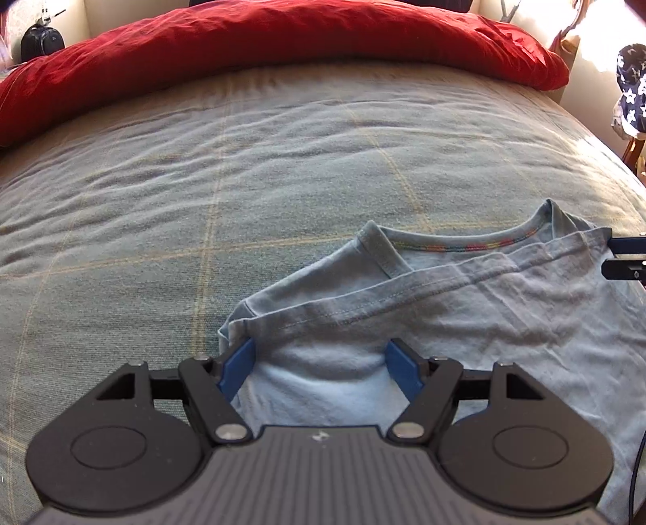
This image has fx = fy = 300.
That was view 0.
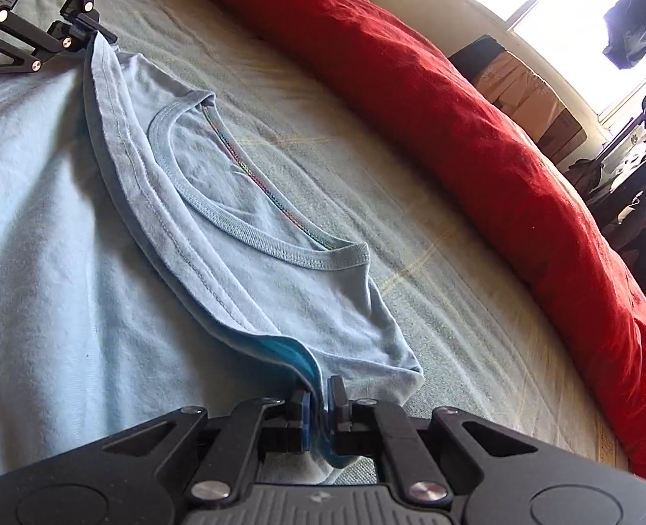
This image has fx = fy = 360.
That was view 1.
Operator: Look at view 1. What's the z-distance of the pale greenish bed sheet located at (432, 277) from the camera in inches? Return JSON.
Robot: {"estimate_in": 12.3}
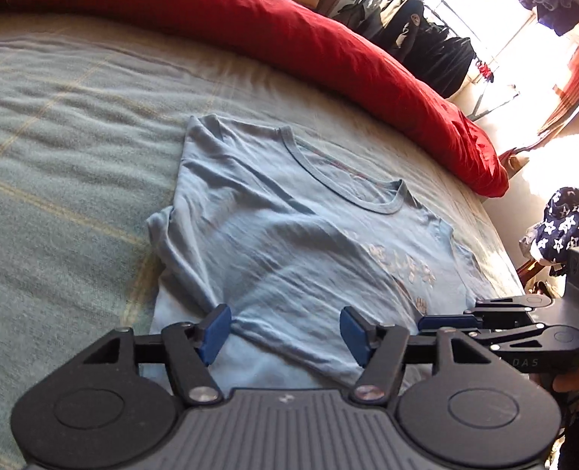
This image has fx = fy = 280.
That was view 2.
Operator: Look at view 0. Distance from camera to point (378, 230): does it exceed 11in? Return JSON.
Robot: {"estimate": false}
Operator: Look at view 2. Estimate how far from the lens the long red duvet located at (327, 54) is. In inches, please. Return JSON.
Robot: {"estimate_in": 18.8}
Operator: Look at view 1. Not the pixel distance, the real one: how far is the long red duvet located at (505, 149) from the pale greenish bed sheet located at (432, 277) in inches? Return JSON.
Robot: {"estimate_in": 10.1}
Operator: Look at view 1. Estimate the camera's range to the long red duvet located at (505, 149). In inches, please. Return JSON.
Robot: {"estimate_in": 17.1}
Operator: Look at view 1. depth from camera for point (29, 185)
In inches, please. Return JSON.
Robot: {"estimate_in": 5.1}
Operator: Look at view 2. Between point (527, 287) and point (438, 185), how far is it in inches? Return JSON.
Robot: {"estimate_in": 38.8}
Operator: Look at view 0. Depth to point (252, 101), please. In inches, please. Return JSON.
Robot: {"estimate_in": 14.8}
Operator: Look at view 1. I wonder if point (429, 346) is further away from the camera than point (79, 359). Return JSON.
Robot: {"estimate": true}
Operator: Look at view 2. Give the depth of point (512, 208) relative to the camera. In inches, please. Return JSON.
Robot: {"estimate_in": 58.5}
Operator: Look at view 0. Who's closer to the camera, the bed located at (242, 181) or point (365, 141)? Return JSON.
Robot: {"estimate": "bed located at (242, 181)"}
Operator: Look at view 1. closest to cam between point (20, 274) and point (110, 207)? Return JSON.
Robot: {"estimate": "point (20, 274)"}
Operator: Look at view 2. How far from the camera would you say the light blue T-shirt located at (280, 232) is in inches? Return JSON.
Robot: {"estimate_in": 8.4}
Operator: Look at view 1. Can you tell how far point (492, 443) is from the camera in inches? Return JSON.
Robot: {"estimate_in": 2.8}
